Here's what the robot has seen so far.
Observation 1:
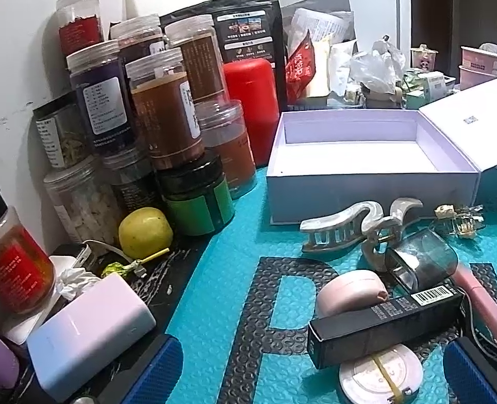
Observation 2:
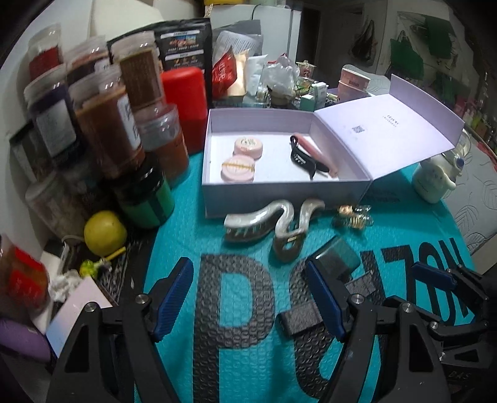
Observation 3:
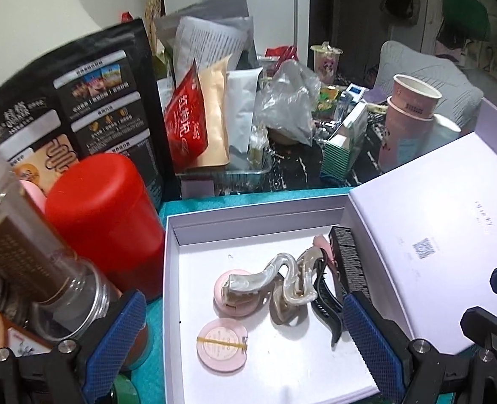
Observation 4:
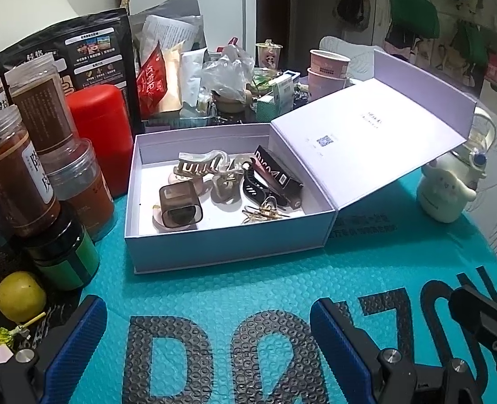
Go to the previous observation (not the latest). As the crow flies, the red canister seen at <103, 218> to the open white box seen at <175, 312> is 0.13 m.
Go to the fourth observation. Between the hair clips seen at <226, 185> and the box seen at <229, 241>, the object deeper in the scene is the hair clips.
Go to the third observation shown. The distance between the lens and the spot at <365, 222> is 0.27 m.
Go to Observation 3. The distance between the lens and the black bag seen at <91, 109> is 0.24 m.
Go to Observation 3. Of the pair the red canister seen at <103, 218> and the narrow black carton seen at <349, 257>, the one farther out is the narrow black carton.
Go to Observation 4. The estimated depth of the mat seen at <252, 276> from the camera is 0.29 m.
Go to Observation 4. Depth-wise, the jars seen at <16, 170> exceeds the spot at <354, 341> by 0.09 m.
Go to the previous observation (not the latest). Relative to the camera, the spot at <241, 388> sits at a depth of 0.20 m.
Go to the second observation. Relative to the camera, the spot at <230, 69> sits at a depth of 0.36 m.
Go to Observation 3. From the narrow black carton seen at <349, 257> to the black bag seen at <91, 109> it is 0.33 m.
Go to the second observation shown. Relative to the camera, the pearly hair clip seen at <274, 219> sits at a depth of 0.22 m.
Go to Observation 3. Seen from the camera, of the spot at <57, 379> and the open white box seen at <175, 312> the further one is the open white box seen at <175, 312>.
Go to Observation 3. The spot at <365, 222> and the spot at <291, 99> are 0.21 m apart.
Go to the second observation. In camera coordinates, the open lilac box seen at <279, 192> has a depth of 0.22 m.
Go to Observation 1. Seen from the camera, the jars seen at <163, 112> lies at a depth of 0.30 m.
